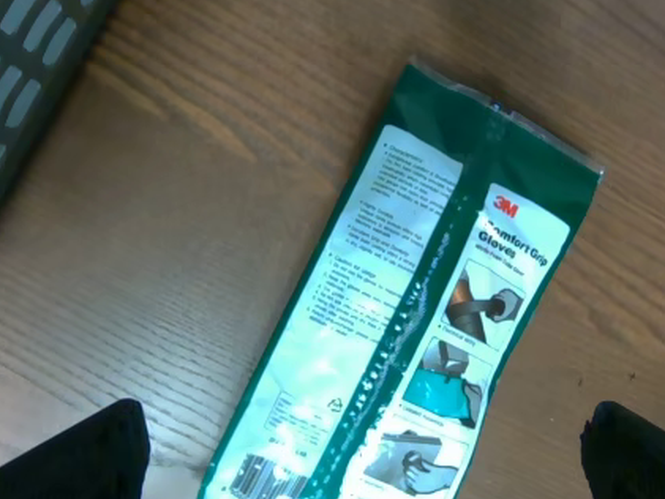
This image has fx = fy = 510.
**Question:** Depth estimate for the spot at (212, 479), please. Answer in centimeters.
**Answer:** The spot at (212, 479) sits about 28.5 centimeters away.

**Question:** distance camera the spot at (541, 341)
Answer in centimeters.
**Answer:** 33.3 centimeters from the camera.

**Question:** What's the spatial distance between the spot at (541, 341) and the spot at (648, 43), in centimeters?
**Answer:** ~22.0 centimeters

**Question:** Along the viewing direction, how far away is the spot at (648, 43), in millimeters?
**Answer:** Around 340 millimeters.

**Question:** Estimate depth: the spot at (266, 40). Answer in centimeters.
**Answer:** Its depth is about 32.4 centimeters.

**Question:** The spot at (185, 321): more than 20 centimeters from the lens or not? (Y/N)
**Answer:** Y

